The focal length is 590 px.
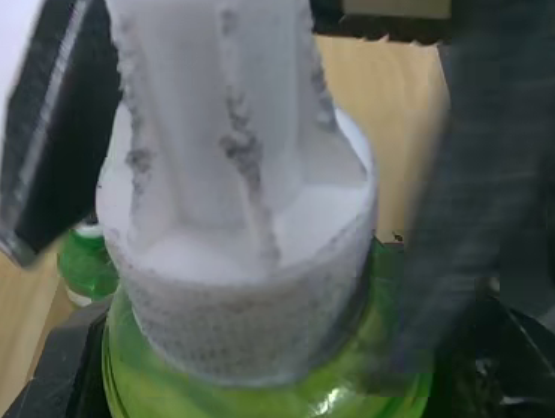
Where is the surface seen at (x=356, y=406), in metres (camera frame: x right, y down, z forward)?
(0.009, 0.022, 0.065)

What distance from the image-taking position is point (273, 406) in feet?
0.21

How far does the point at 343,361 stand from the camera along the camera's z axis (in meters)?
0.06

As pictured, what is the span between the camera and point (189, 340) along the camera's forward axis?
5.9 centimetres

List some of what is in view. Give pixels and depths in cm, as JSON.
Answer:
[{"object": "small translucent green liquid bottle", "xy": [265, 411], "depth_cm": 6.3}, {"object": "white ribbed cap", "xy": [214, 119], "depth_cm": 5.5}]

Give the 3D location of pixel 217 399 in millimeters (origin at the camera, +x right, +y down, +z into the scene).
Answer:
(-7, 21, 63)

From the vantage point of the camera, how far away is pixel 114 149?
0.06 m

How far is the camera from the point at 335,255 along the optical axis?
5.6 centimetres

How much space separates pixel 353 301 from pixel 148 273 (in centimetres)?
2.1

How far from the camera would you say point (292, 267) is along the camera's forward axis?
0.05m

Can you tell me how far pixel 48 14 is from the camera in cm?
7.5

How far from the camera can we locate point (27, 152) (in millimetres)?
63

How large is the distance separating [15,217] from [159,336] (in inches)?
0.82

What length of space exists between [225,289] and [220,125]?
15 mm

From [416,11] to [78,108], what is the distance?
5.9cm
